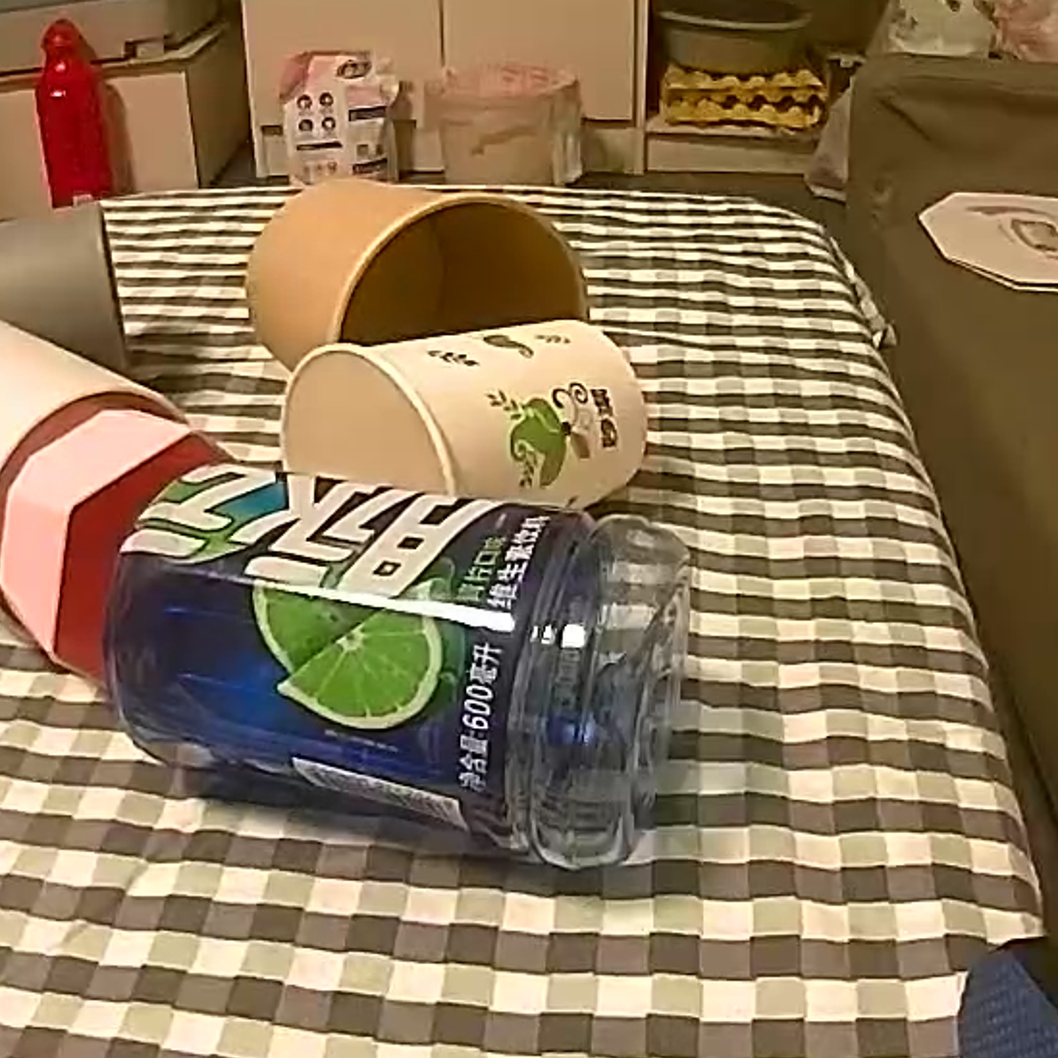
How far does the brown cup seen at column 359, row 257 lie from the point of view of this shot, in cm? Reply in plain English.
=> The distance from the camera to the brown cup seen at column 359, row 257 is 31.1cm.
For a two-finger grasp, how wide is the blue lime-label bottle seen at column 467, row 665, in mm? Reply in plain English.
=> The width of the blue lime-label bottle seen at column 467, row 665 is 62mm.
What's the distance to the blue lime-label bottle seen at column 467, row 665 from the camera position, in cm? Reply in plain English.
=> Along the camera's viewing axis, the blue lime-label bottle seen at column 467, row 665 is 20.8cm out.
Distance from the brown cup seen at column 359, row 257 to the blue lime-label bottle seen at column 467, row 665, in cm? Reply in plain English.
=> The actual distance between the blue lime-label bottle seen at column 467, row 665 and the brown cup seen at column 359, row 257 is close to 14.9cm.
